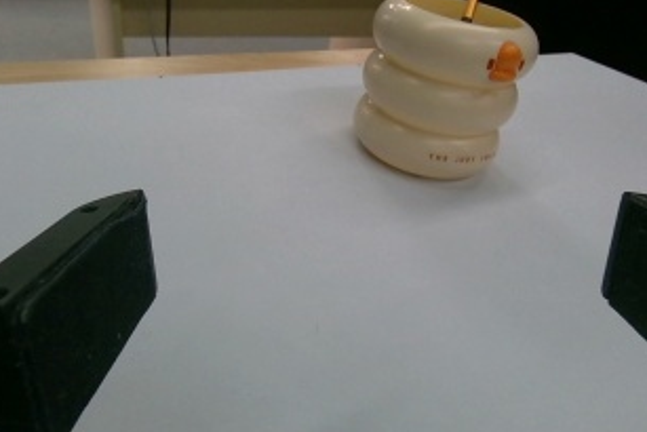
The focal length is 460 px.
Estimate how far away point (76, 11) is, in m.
2.457
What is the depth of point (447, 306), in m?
0.207
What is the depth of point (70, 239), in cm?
7.0
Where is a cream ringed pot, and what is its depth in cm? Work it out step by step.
Position in the image: (445, 89)
Endpoints: (371, 55), (510, 115)
Apparent size = √((510 − 371)² + (115 − 55)²) = 151 px
Real size ≈ 9.4 cm
Depth = focal length × real size ÷ apparent size = 460 × 9.4 ÷ 151 = 28.6 cm
